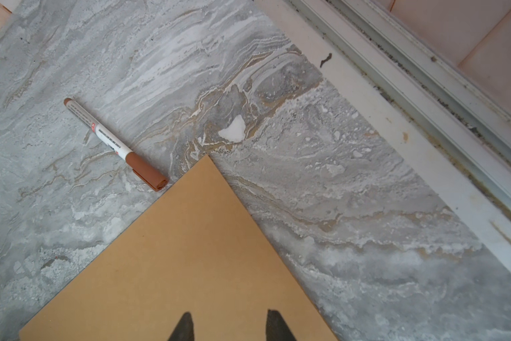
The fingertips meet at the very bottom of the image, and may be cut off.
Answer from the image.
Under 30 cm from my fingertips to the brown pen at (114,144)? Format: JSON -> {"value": true}
